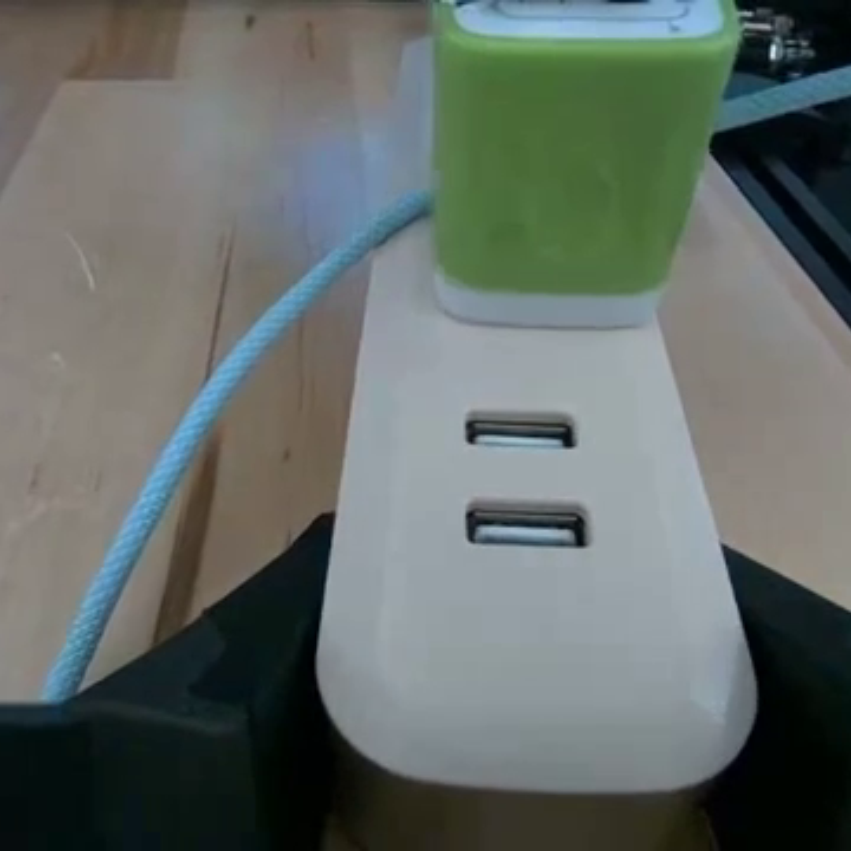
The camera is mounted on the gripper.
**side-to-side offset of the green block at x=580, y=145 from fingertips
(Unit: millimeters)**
right 10 millimeters

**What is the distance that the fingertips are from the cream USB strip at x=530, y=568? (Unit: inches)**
roughly 1.2 inches

